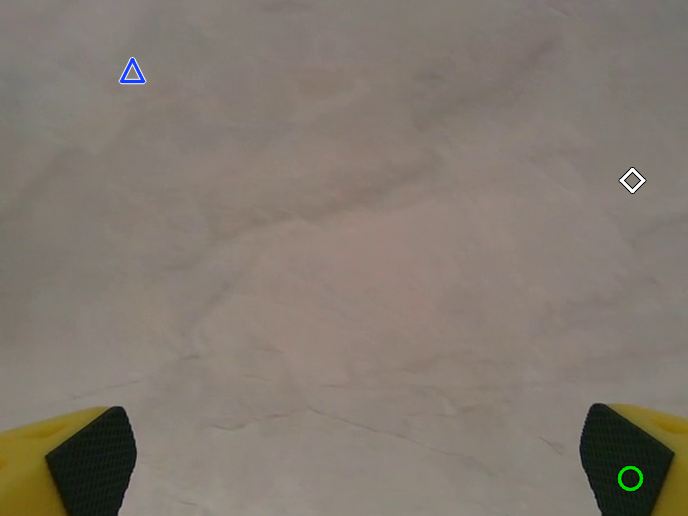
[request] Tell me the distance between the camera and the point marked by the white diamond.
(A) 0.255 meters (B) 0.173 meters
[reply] (A)
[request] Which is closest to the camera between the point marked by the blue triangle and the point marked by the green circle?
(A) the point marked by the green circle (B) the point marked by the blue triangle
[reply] (A)
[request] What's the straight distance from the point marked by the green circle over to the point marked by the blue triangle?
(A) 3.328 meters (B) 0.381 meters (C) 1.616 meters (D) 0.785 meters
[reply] (B)
